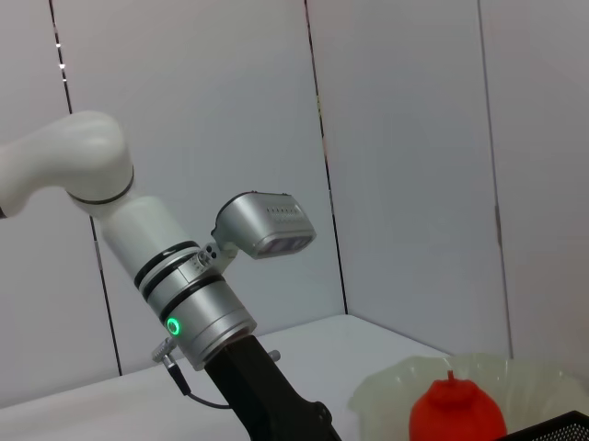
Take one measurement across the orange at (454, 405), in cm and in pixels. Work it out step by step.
Real span ≈ 7.5 cm
Edges: (413, 405), (498, 405)
Span in the image = 498 − 413 = 85 px
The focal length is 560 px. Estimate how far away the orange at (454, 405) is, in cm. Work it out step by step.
Distance = focal length × real span ÷ span in the image = 560 × 7.5 ÷ 85 = 49.4 cm
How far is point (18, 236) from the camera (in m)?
0.803
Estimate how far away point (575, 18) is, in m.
0.510
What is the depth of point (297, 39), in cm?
95.5
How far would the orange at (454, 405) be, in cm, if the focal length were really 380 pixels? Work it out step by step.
Distance = focal length × real span ÷ span in the image = 380 × 7.5 ÷ 85 = 33.5 cm
